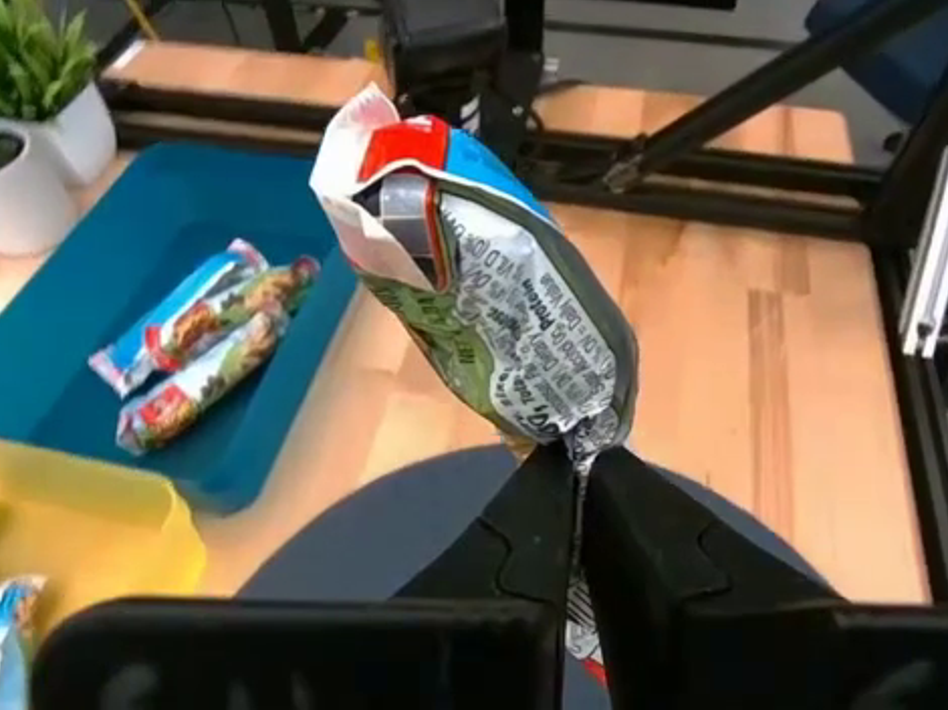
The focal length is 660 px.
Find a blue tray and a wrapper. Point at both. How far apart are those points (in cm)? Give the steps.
Blue tray: at (194, 196), depth ≈ 53.2 cm
Wrapper: at (458, 249), depth ≈ 8.1 cm
Offset across the image ≈ 26.4 cm
Depth offset = 53.2 - 8.1 = 45.1 cm
Straight-line distance = sqrt(offset across the image^2 + depth offset^2) = sqrt(26.4^2 + 45.1^2) = 52.3 cm
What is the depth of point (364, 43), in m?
2.387
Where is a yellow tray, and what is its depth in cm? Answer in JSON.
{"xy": [91, 519], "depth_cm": 39.1}
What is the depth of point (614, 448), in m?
0.100
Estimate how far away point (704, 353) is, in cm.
45.6
